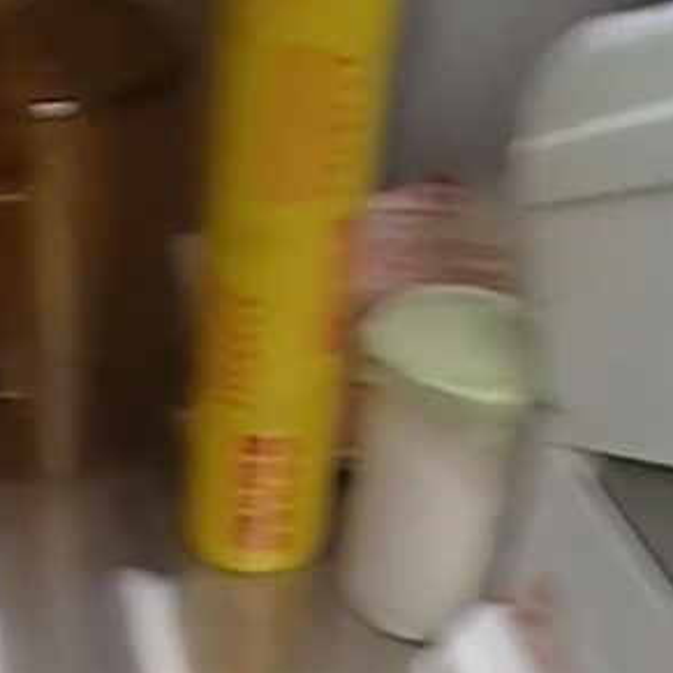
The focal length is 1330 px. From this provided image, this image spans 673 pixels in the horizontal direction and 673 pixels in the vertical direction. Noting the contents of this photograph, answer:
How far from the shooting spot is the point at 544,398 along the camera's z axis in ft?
2.202

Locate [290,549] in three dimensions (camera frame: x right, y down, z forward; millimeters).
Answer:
(-29, 130, 825)

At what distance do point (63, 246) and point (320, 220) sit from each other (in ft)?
0.566

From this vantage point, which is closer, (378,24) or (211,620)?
(378,24)

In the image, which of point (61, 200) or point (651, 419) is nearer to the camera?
point (651, 419)

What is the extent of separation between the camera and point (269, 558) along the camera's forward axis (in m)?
0.828

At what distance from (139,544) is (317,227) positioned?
0.268 m

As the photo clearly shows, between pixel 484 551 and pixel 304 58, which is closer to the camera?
pixel 304 58

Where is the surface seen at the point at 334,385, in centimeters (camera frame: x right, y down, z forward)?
(-0.2, 2.7, 75.6)

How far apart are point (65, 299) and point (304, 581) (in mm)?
227

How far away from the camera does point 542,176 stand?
634 millimetres

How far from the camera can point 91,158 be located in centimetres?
73.4

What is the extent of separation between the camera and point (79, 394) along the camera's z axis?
2.852 feet

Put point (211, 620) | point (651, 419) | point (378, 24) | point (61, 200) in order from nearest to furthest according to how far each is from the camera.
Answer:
point (651, 419) < point (378, 24) < point (61, 200) < point (211, 620)

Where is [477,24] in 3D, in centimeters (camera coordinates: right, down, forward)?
(9.9, -21.8, 92.8)

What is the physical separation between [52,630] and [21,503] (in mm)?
107

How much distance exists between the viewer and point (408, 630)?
0.797 metres

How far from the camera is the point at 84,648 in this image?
2.557 feet

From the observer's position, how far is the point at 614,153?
0.576m

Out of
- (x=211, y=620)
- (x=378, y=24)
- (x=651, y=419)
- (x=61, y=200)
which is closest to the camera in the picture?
(x=651, y=419)

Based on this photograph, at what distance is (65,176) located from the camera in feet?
2.406

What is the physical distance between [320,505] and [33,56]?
314 mm

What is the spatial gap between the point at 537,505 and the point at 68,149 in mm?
316
